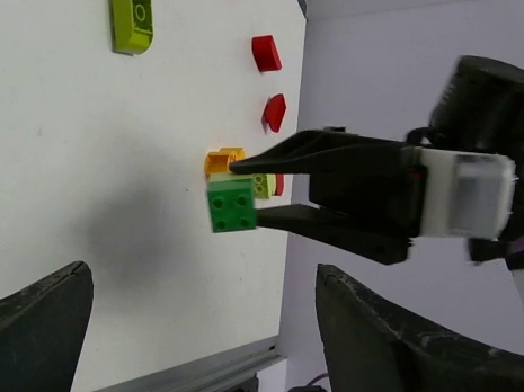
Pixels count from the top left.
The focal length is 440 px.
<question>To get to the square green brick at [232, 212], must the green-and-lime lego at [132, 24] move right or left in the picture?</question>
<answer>right</answer>
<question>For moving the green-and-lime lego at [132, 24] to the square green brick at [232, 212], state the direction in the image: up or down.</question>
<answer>down</answer>
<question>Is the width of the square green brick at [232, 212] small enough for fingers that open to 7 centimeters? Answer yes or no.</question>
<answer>yes</answer>
